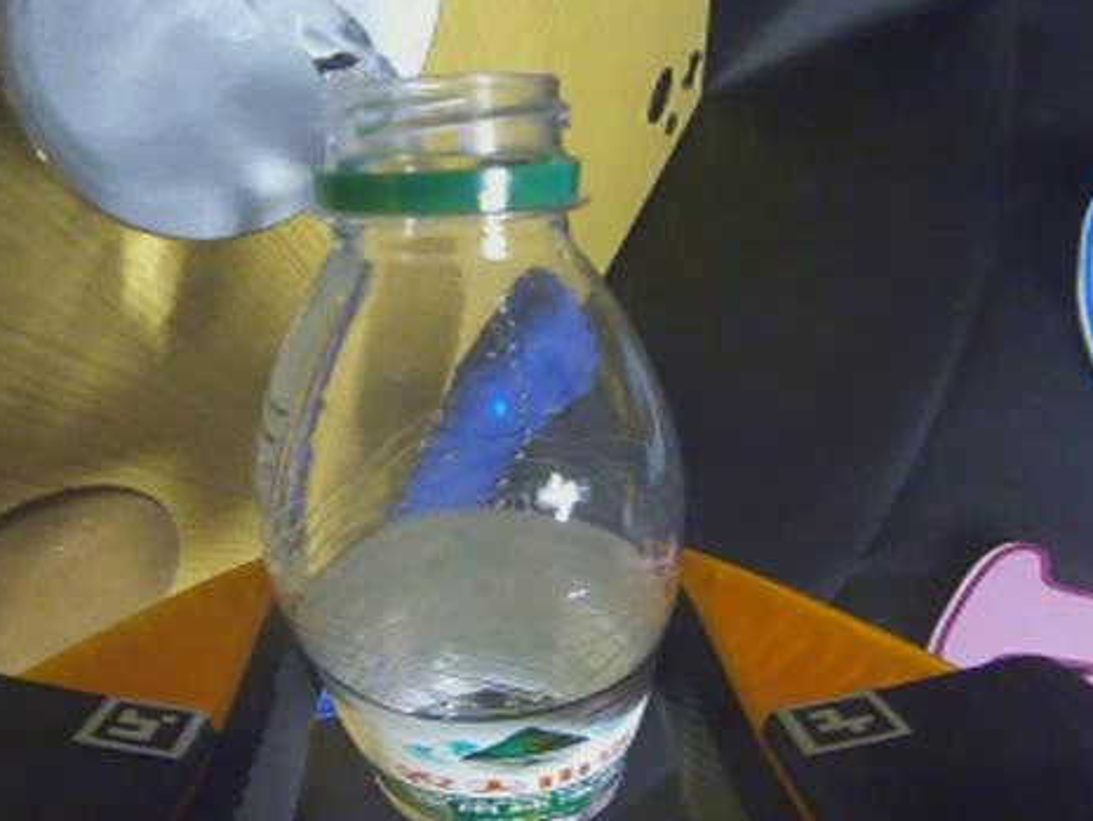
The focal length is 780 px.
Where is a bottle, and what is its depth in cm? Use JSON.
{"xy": [471, 478], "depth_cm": 9.1}
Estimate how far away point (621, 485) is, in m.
0.10
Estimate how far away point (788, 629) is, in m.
0.10
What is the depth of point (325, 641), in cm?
10.1
